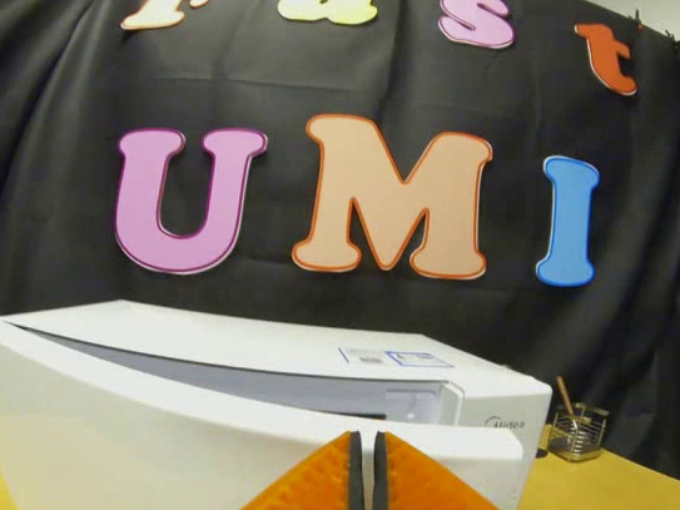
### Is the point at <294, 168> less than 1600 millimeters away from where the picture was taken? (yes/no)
yes

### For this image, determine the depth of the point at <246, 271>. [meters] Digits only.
0.644

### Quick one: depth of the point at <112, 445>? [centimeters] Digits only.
13.8

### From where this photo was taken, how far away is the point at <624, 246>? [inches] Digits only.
27.4

